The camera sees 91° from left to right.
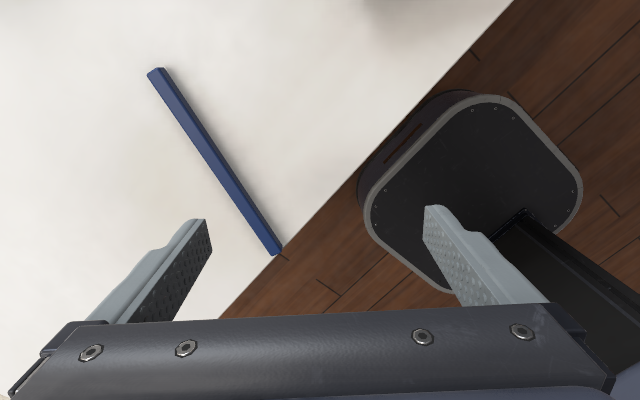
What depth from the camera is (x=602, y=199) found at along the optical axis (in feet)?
3.582

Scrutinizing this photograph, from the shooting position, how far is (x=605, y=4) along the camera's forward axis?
0.865 m

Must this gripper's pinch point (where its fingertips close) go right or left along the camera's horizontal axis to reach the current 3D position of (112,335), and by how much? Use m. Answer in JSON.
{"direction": "left", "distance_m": 0.045}

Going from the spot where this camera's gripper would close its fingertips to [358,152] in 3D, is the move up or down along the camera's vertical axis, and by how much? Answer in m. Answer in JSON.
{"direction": "up", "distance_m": 0.055}

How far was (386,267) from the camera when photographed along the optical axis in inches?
47.15

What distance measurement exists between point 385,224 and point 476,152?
284mm

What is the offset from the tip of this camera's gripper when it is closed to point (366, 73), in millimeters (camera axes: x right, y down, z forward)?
(38, -113, 81)

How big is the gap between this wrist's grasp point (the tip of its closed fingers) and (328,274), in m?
1.081

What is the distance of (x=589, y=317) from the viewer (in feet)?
1.857

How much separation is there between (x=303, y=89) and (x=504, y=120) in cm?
66.9

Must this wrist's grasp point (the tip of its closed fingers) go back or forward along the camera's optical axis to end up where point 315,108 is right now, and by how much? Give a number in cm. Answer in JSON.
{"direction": "forward", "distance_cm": 9.1}

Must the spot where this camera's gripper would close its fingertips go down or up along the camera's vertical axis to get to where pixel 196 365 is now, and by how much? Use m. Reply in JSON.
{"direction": "down", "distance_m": 0.018}

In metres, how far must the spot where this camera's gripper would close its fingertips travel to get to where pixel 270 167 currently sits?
0.125

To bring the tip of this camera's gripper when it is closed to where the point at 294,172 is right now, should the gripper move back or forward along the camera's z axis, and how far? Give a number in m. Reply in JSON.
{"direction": "forward", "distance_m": 0.112}

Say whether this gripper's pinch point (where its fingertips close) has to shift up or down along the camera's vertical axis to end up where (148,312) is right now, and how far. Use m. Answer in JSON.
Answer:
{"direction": "down", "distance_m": 0.023}

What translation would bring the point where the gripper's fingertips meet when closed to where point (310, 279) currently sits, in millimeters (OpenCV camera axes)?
(-34, 292, 1054)

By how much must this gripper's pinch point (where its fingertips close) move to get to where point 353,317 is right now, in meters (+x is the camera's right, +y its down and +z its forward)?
(0.010, 0.012, -0.090)

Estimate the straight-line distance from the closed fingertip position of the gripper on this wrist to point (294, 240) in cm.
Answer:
100.0

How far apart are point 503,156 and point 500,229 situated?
0.201m

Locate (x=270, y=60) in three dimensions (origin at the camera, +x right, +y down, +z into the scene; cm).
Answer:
(-3.8, -10.6, 24.0)
